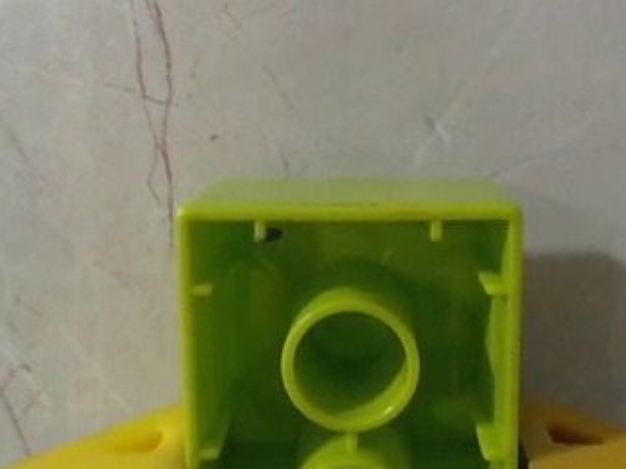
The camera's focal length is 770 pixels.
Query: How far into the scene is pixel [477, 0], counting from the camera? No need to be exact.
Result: 9 centimetres
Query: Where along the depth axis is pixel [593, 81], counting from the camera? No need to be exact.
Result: 9 centimetres
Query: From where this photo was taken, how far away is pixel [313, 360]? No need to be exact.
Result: 8 centimetres
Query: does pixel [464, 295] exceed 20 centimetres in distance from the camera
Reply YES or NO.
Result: NO
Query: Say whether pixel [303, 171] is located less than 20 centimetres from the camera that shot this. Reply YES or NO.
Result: YES
